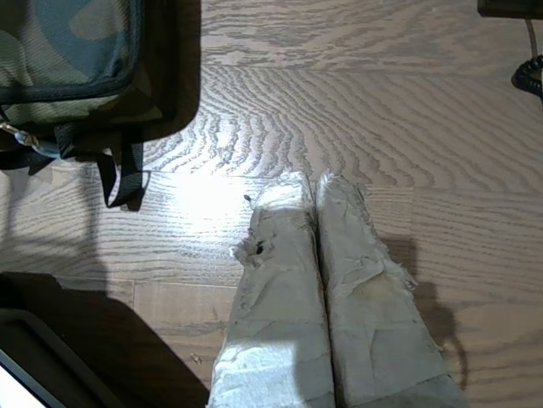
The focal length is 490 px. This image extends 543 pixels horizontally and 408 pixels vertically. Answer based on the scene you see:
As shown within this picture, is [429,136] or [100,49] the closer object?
[100,49]

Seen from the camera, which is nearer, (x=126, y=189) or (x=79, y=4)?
(x=79, y=4)

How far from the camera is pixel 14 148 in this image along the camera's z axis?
540mm

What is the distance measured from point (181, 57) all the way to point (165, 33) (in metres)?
0.094

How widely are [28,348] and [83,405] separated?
0.061m

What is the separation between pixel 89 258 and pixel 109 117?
0.192m

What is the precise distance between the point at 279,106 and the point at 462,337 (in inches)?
13.71

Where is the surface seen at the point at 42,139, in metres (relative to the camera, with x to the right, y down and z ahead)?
(-0.230, -0.065, 0.491)

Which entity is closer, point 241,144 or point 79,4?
point 79,4

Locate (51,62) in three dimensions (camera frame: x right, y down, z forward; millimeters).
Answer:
(-187, -120, 419)

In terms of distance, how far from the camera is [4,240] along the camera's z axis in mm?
592

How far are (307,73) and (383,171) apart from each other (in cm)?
14.6

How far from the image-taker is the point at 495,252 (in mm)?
578

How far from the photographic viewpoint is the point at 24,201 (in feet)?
1.942

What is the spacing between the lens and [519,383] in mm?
577

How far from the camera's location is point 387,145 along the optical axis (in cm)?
58.3

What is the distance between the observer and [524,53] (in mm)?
582

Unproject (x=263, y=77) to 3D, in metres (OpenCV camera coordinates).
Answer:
(-0.009, -0.150, 0.589)

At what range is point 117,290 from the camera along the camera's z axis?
0.588 m

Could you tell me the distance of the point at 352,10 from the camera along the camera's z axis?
0.587 metres

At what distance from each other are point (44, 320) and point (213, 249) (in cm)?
22.4
